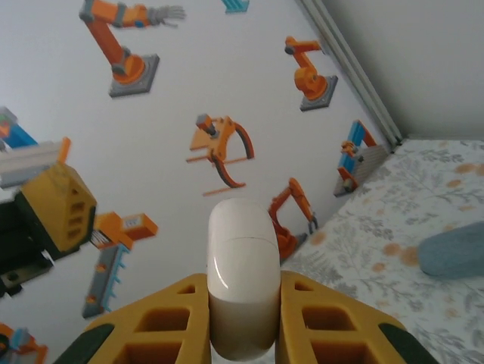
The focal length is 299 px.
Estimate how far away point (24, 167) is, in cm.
56.0
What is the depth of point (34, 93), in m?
0.549
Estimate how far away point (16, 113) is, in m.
0.546
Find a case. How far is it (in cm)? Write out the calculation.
Pixel: (242, 265)
Edge pixels: (207, 279), (280, 279)
Apparent size = 280 - 207 = 73 px
True size ≈ 1.9 cm
Distance from the camera = focal length × true size / apparent size = 299 × 1.9 / 73 = 7.8 cm
